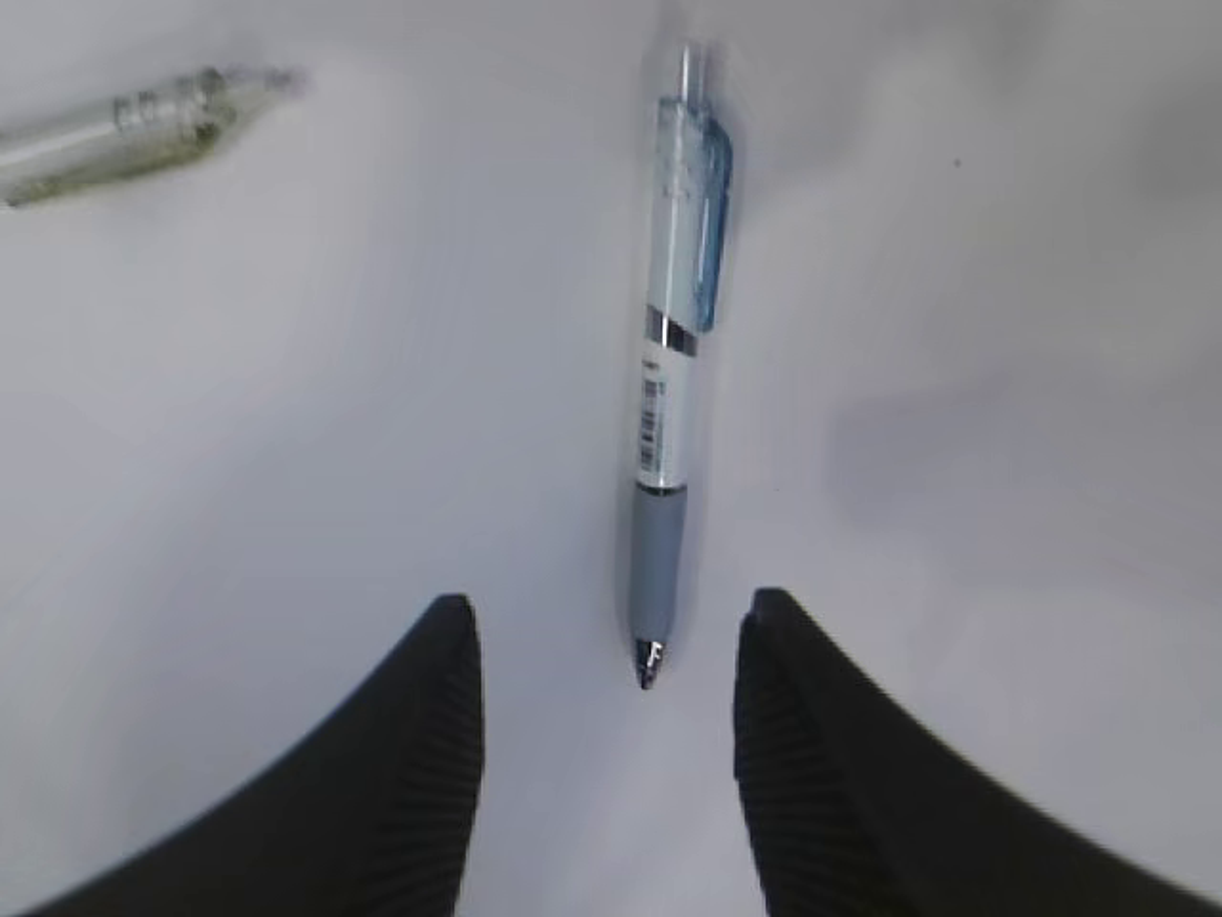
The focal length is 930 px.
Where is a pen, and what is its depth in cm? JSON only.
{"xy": [694, 161], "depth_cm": 19.0}
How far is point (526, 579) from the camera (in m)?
0.225
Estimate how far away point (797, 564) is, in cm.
22.9
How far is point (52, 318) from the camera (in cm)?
19.9
